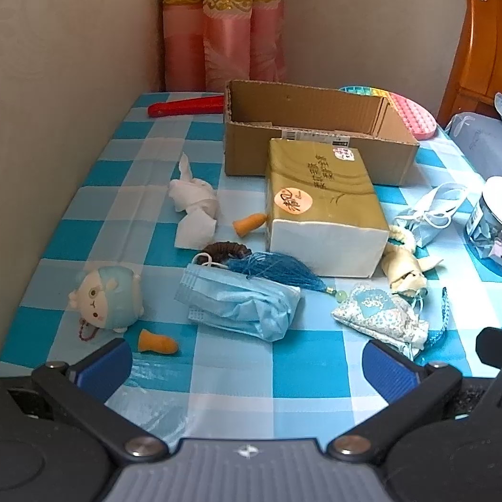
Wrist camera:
[INFO] the crumpled blue face mask z distance from camera: 10 inches
[INFO] nearer of the white tissue and the floral sachet: the floral sachet
[INFO] closer: the gold tissue pack or the small plush toy: the small plush toy
[INFO] measured depth of the brown cardboard box: 14 inches
[INFO] the crumpled blue face mask long side: 3 inches
